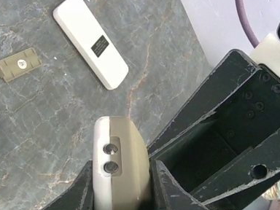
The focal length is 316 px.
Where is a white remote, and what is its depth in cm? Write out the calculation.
Position in the image: (91, 40)
Opposite edges: (63, 1), (120, 83)
Span in the image = √((120 − 63)² + (83 − 1)²) = 100 px
Physical span ≈ 13.6 cm
Distance = focal length × physical span ÷ span in the image = 316 × 13.6 ÷ 100 = 43.0 cm
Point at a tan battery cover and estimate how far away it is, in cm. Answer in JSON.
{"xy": [16, 65], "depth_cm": 35.7}
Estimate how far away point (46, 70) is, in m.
0.39
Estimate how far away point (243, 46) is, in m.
0.70
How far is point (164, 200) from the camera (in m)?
0.09
